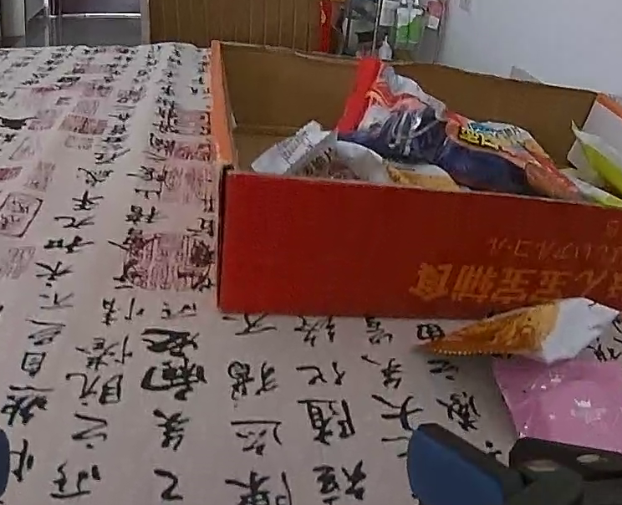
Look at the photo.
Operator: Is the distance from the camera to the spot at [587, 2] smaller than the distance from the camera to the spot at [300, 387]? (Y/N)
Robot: N.
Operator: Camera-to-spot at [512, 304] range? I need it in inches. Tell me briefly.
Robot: 11.6 in, roughly.
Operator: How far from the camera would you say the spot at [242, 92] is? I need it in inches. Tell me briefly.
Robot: Looks like 17.6 in.
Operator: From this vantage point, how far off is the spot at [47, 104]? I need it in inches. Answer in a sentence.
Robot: Its depth is about 18.9 in.
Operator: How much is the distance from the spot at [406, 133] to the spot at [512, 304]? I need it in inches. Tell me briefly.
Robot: Roughly 4.0 in in a straight line.
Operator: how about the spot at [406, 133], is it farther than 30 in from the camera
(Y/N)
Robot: N.
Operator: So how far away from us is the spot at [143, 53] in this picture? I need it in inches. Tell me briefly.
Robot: Close to 25.4 in.
